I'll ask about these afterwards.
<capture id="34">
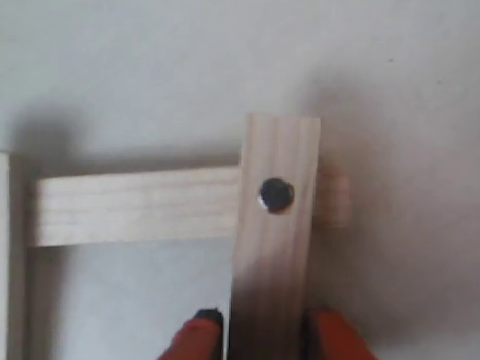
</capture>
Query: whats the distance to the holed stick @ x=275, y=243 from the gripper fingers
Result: About 27mm.
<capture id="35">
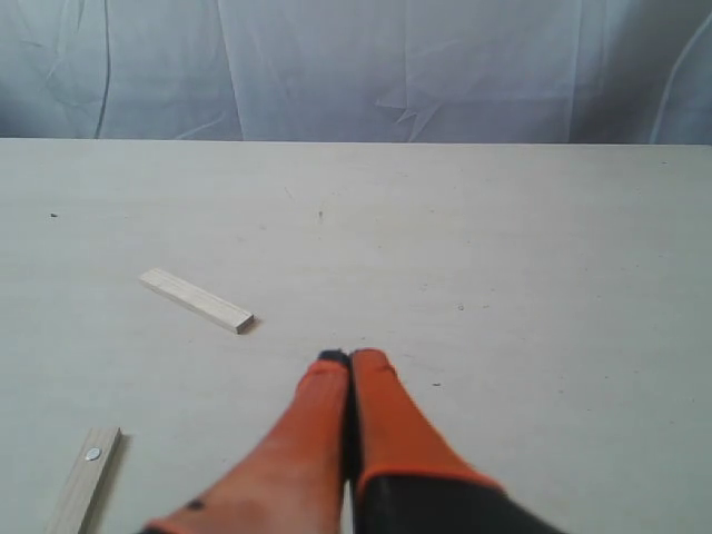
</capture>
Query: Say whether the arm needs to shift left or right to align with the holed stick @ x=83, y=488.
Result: Left.
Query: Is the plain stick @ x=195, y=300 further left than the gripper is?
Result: Yes.
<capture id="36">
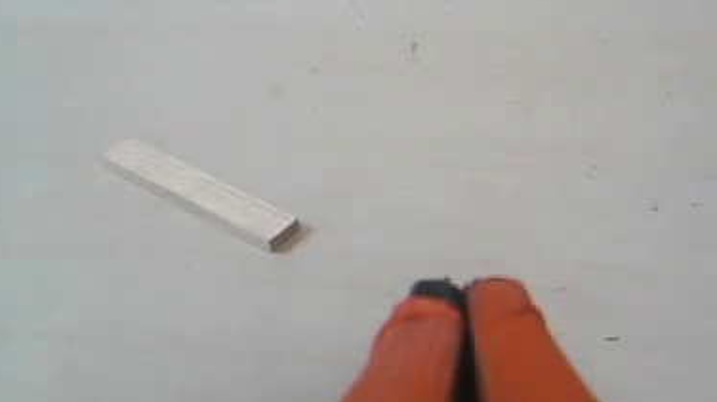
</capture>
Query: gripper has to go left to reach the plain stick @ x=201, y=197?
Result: Yes.
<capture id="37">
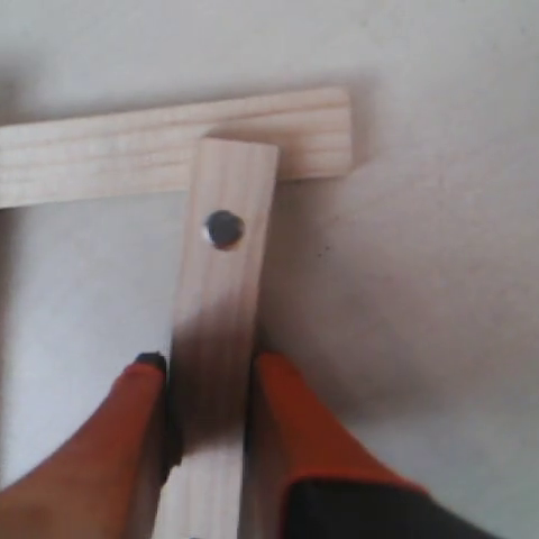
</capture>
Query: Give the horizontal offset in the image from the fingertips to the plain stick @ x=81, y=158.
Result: 27mm left.
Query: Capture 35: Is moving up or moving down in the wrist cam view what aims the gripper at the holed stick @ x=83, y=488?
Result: Down.
